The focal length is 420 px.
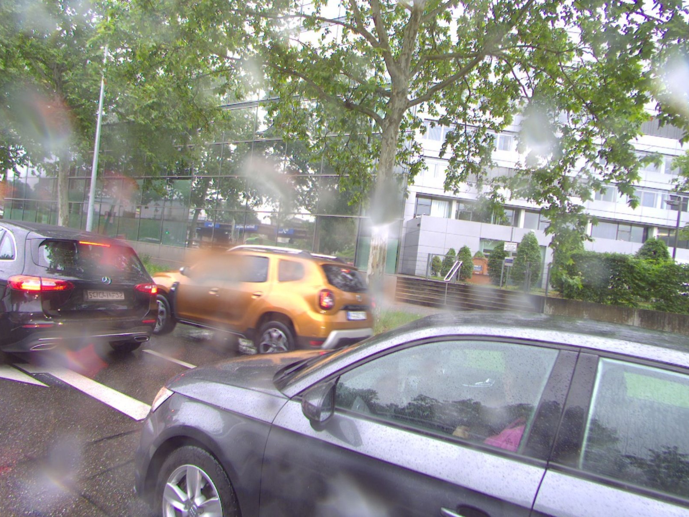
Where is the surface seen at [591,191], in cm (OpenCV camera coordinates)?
(500, -131, 858)

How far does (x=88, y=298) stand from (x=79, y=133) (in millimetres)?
16864

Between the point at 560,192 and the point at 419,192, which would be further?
the point at 419,192

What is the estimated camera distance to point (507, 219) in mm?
11637

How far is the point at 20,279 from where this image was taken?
434 cm

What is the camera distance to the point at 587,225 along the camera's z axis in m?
8.64

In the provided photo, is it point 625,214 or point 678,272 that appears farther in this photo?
point 625,214

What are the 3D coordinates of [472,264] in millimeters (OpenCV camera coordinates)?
(8786, 383, 29013)

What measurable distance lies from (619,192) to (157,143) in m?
16.3

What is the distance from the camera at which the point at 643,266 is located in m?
17.0

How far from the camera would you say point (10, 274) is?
4.35m

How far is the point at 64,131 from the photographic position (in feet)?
57.4

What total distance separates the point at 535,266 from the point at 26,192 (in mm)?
44094

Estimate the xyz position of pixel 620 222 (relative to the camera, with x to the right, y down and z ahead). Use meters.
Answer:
(30.00, -3.75, 45.96)

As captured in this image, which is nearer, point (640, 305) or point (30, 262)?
point (30, 262)

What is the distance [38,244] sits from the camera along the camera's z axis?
458 cm

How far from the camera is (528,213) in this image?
46.3 m

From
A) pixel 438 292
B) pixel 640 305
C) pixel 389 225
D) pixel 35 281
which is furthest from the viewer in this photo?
pixel 438 292

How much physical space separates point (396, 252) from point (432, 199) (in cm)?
2737

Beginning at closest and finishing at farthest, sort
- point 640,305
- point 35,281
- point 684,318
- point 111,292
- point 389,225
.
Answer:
point 35,281
point 111,292
point 389,225
point 684,318
point 640,305

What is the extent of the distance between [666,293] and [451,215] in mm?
30647

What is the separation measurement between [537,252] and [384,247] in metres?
12.8

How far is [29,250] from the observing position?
14.8 feet
